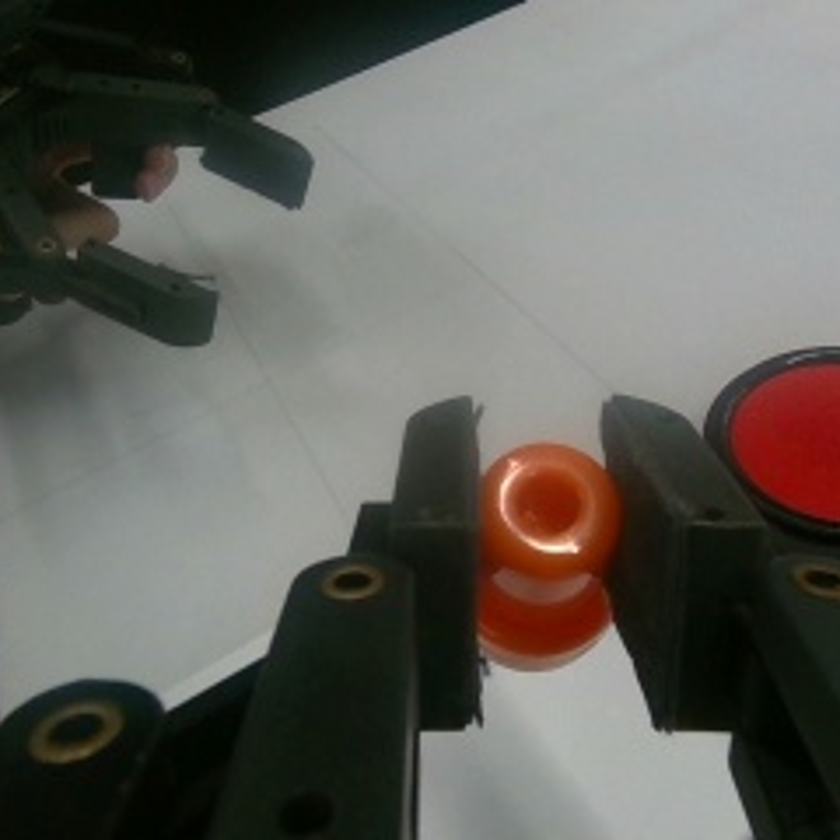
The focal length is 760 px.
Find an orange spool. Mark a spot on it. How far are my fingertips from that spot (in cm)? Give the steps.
Where the fingertips would meet: pixel (534, 477), depth ~ 11.2 cm
Orange spool: pixel (551, 498), depth ~ 9.4 cm
Forward = object depth - fingertip depth = 9.4 - 11.2 = -1.8 cm
Right of the fingertips ~ 0.1 cm
Down from the fingertips ~ 0.1 cm
Straight-line distance = sqrt(forward**2 + right**2 + down**2) = sqrt((-1.8)**2 + 0.1**2 + 0.1**2) = 1.8 cm
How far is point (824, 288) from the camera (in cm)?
25.2
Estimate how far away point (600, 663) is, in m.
0.179
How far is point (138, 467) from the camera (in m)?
0.265
